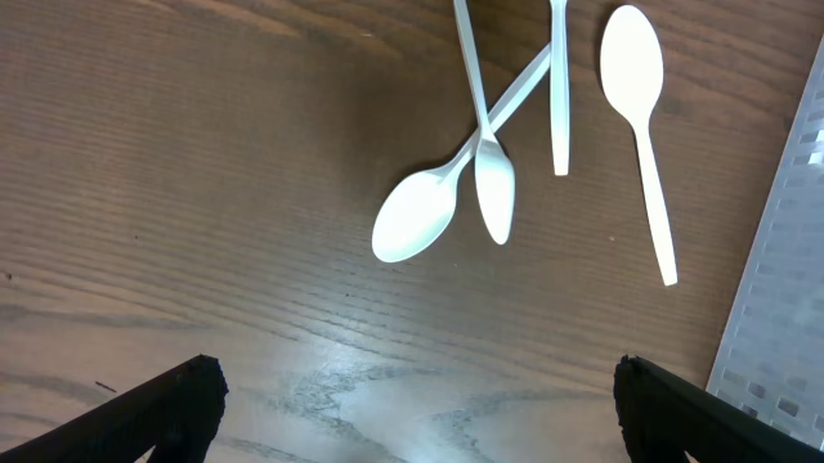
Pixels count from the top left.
The spoon at (631, 46) sideways from the fingers: how far?
Right: 5.0 inches.

Measured only along the gripper's pointing direction, how far away from the fingertips is the spoon at (631, 46)?
7.6 inches.

Hand frame: the spoon at (631, 46)'s up/down offset from the tool axis?
Up: 2.5 inches.

